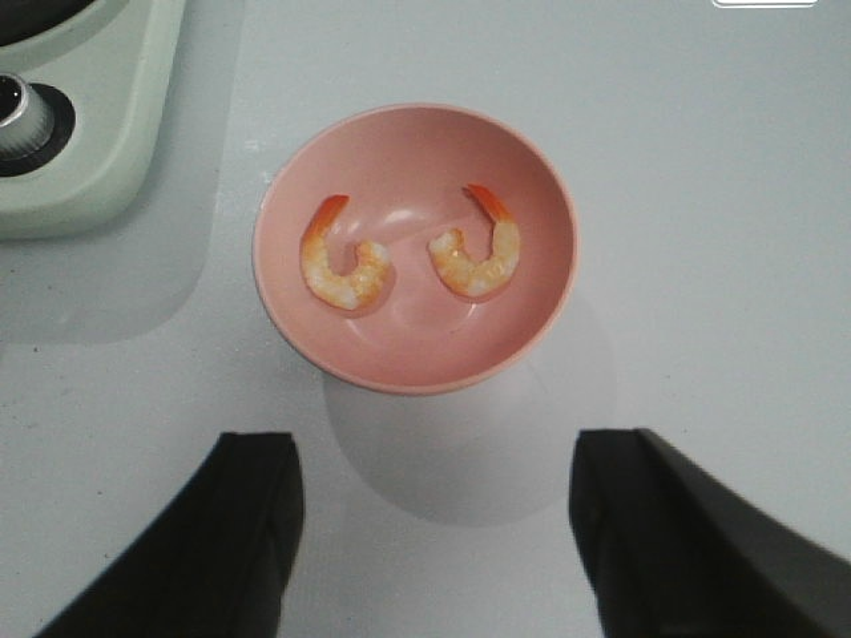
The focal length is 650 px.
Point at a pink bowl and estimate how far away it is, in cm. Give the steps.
Position in the image: (403, 160)
Opposite edges: (307, 356), (524, 139)
Size in the image = √((524 − 307)² + (356 − 139)²) = 307 px
Real size ≈ 13.5 cm
Depth = focal length × real size ÷ size in the image = 650 × 13.5 ÷ 307 = 28.6 cm
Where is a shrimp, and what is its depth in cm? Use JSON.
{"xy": [353, 291], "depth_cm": 31.0}
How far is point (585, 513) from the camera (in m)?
0.105
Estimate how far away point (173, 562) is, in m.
0.081
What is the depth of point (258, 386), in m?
0.312
